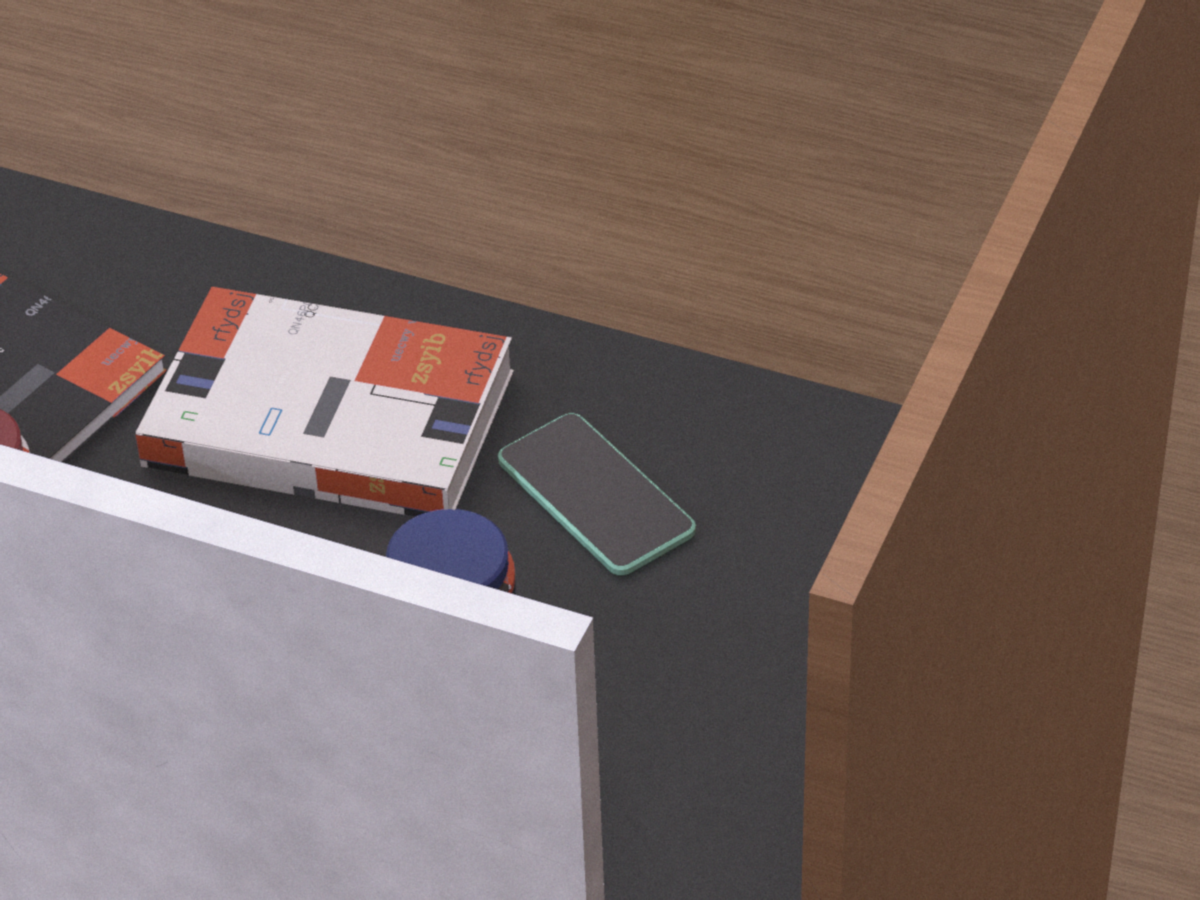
> How far is the book at (326, 403) from where the picture was taken?
~7.5 feet.
> How far is the phone at (596, 494) from where the picture was taken?
~7.4 feet.
> How far is the spot at pixel (314, 239) from where the picture was taken?
~12.2 feet.
> How far is the spot at pixel (12, 330) from where the picture was taken?
~7.8 feet.
> How far is the spot at pixel (1057, 442) from where the picture was taken?
~6.1 feet.
> How far is the spot at pixel (394, 325) from where the picture was taken?
~7.7 feet.
